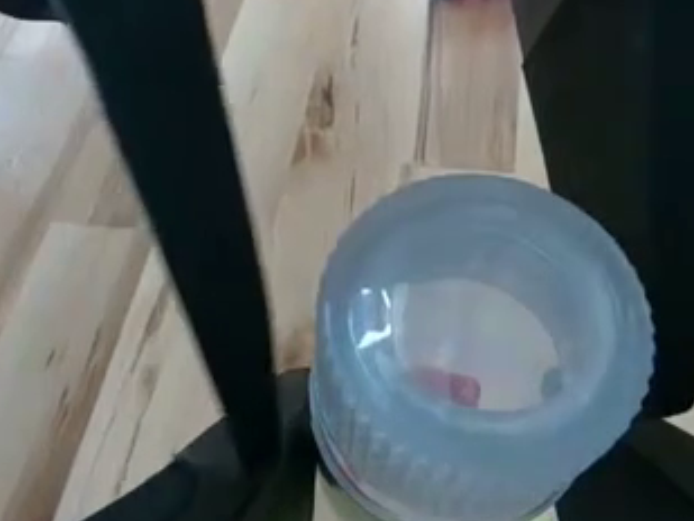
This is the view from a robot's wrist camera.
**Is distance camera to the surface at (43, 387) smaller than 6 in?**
Nope

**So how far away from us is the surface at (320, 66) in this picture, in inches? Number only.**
13

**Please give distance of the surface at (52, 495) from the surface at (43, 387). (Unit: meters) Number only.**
0.04

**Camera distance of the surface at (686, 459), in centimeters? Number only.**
7

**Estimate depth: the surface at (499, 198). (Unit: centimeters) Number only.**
8

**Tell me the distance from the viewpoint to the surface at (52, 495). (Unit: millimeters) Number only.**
229

